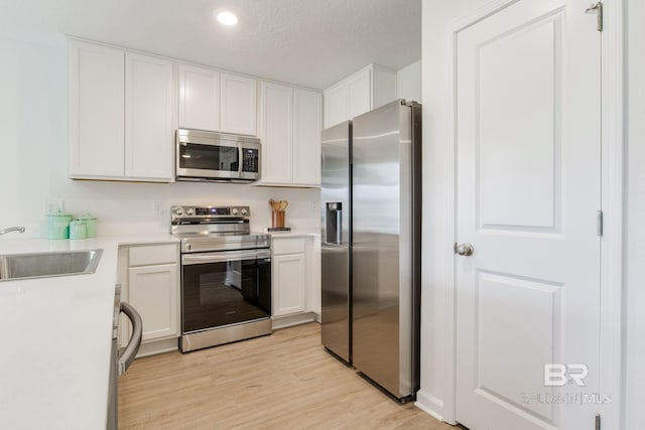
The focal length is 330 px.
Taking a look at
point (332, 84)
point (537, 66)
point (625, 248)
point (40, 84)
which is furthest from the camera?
point (332, 84)

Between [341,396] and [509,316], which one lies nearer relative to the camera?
[509,316]

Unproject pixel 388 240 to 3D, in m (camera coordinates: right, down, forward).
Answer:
(0.40, 0.15, 2.02)

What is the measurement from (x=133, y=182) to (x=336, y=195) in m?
1.84

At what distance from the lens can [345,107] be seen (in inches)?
130

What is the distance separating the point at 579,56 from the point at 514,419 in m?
1.55

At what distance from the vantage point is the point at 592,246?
1.25m

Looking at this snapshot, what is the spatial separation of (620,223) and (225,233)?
2.92 m

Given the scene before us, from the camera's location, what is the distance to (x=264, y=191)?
11.9 feet

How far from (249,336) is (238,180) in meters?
1.44

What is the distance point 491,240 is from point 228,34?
226cm

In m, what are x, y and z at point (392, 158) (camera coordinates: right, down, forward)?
(0.41, -0.33, 1.95)

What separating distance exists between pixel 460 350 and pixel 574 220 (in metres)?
0.86

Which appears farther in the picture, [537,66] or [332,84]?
[332,84]

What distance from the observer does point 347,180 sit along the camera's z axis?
92.5 inches

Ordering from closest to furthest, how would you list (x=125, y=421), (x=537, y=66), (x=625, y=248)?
1. (x=625, y=248)
2. (x=537, y=66)
3. (x=125, y=421)

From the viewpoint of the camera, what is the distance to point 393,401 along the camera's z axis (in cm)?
198

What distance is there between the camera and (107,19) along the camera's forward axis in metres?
2.26

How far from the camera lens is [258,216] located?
11.7ft

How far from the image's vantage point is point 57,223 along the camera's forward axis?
2471 millimetres

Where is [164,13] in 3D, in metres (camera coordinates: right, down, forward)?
(-1.03, -1.32, 2.19)

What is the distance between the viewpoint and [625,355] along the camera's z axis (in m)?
1.18
